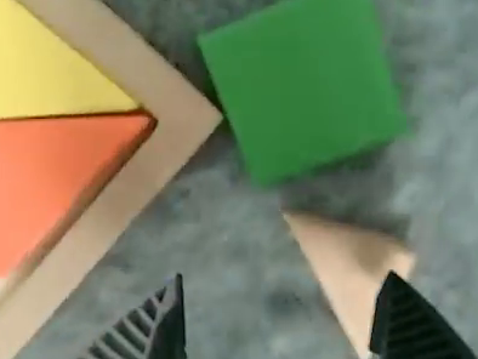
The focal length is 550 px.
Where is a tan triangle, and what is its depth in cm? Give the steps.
Location: (351, 273)
Edges: (322, 290), (405, 245)
Size in pixels = sqrt((405 - 322)**2 + (290 - 245)**2) = 94 px
Actual size ~ 2.3 cm
Distance from the camera = focal length * actual size / size in pixels = 550 * 2.3 / 94 = 13.5 cm
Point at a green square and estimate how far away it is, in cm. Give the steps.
Location: (305, 75)
Edges: (223, 113), (384, 51)
Size in pixels = sqrt((384 - 223)**2 + (113 - 51)**2) = 173 px
Actual size ~ 3.5 cm
Distance from the camera = focal length * actual size / size in pixels = 550 * 3.5 / 173 = 11.1 cm
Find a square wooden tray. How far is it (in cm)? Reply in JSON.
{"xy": [182, 121], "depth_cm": 11.5}
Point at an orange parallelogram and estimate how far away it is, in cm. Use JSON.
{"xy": [12, 188], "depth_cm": 11.8}
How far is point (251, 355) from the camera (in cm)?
14.6
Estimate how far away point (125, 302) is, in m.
0.139
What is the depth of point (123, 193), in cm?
12.0
